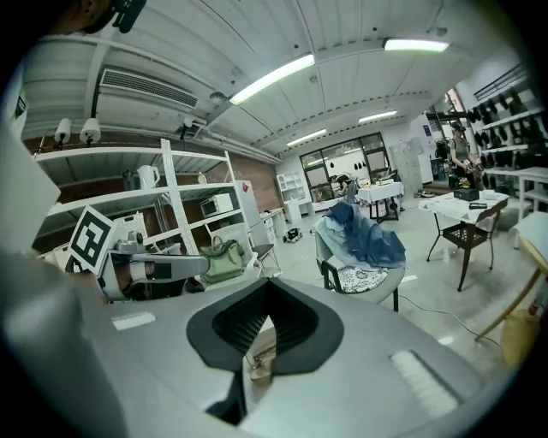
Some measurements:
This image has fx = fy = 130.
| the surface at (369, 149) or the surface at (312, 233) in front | the surface at (312, 233) |
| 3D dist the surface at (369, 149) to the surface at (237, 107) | 14.8ft |
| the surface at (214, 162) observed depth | 6.1ft |
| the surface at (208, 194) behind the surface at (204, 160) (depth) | 1.3ft |
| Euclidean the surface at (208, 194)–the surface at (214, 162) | 1.8ft |
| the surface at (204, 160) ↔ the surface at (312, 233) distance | 8.4ft |
